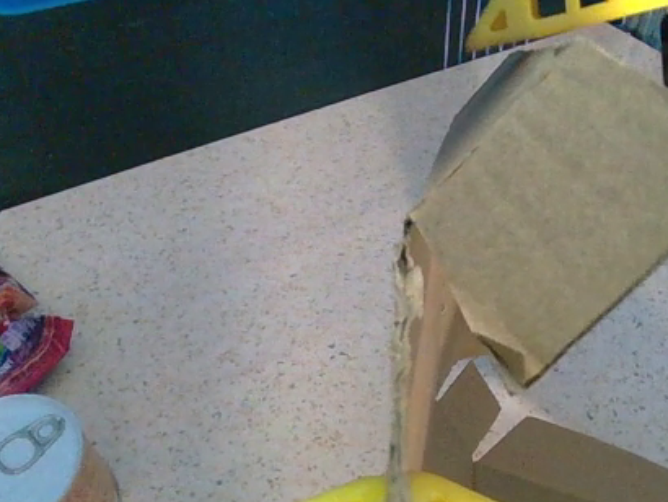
From the look of it, the tin can located at (7, 488) is 29.0 cm from the camera.
Of the spot at pixel (331, 435) and the spot at pixel (300, 273), the one sitting further away is the spot at pixel (300, 273).
As the crow flies, the spot at pixel (4, 209) to the tin can located at (7, 488) is 29.9 cm.
The spot at pixel (399, 157) has a depth from the camera of 55.4 cm.
